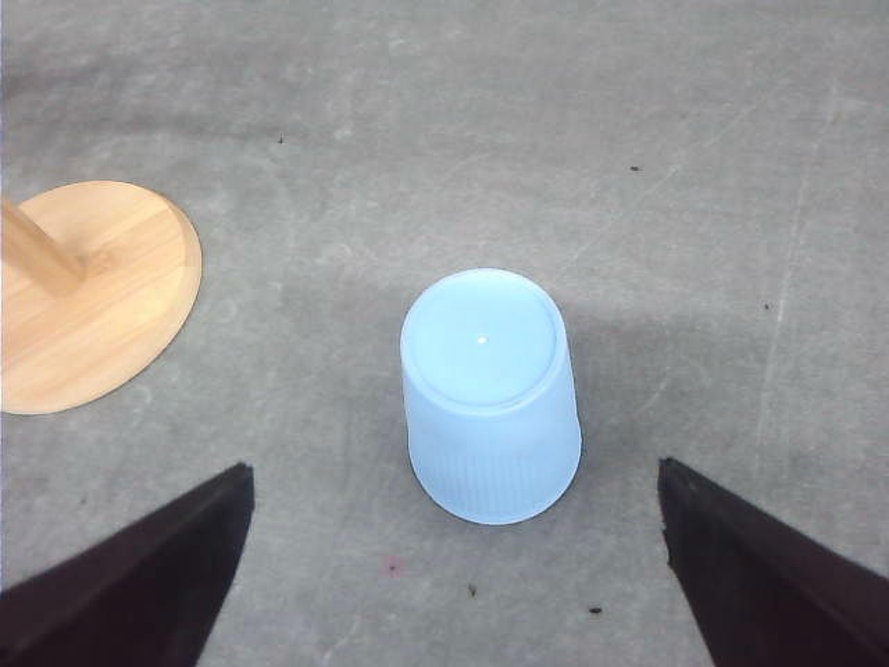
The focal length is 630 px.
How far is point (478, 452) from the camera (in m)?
0.22
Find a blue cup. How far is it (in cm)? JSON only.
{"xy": [486, 360], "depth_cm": 20.9}
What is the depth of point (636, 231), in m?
0.36
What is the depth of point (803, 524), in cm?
27.8
